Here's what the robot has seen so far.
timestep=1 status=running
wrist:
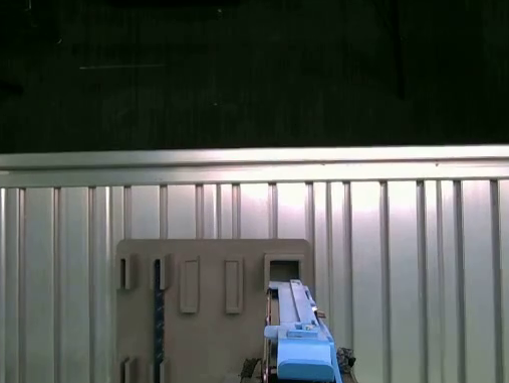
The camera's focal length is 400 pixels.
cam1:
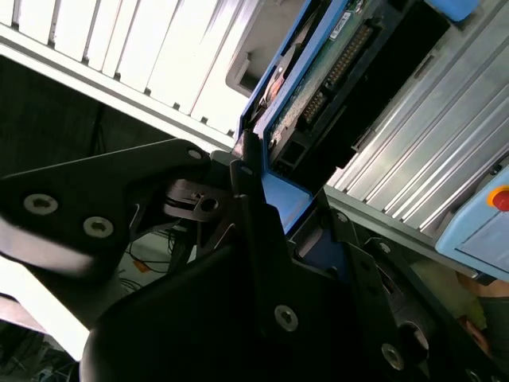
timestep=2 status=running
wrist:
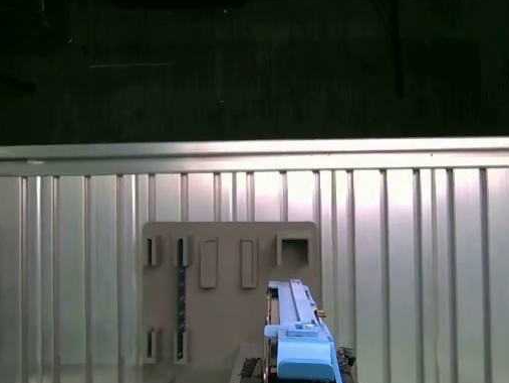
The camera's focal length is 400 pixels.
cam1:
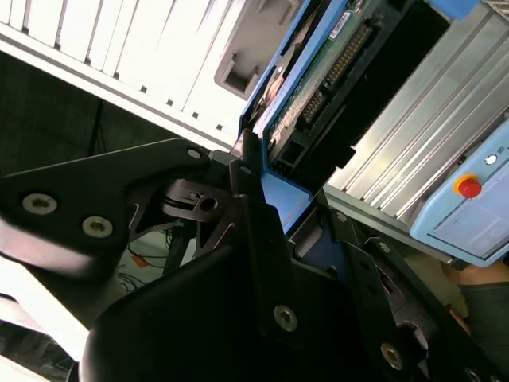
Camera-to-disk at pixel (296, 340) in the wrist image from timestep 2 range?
Around 13.4 cm.

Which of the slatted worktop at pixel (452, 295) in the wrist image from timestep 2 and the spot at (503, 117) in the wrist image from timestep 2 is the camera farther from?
The spot at (503, 117) in the wrist image from timestep 2 is the farther one.

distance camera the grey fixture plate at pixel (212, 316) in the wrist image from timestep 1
Depth: 41.5 cm.

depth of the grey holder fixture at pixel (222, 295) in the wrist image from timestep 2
It's 46.2 cm away.

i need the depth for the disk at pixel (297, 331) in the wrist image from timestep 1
14.4 cm, roughly.

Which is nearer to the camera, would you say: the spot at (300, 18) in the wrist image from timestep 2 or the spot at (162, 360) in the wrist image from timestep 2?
The spot at (162, 360) in the wrist image from timestep 2, I think.

